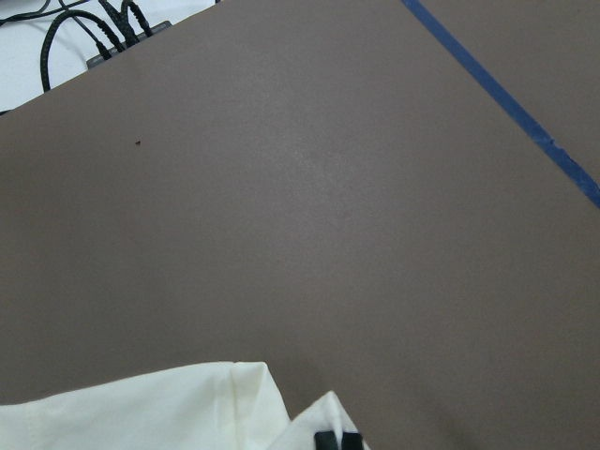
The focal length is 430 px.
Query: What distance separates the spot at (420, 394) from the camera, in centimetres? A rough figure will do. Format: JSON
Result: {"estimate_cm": 22}
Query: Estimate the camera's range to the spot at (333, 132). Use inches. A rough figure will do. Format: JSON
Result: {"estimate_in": 11}
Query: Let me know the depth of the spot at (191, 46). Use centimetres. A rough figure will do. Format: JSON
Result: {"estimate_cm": 32}
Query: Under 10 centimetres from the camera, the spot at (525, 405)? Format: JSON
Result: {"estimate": false}
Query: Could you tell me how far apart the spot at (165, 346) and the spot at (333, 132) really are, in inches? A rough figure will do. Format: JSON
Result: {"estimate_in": 6}
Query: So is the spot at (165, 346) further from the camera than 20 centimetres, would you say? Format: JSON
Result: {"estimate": true}
